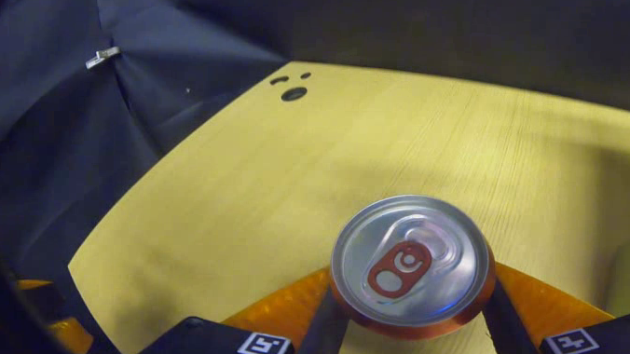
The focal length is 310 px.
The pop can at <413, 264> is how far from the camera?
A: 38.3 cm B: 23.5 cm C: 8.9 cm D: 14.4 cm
C
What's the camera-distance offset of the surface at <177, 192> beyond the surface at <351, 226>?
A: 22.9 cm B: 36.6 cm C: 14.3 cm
B
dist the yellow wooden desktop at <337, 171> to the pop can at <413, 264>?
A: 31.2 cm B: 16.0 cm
A
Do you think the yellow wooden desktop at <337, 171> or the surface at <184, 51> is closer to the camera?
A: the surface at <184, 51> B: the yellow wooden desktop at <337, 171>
B
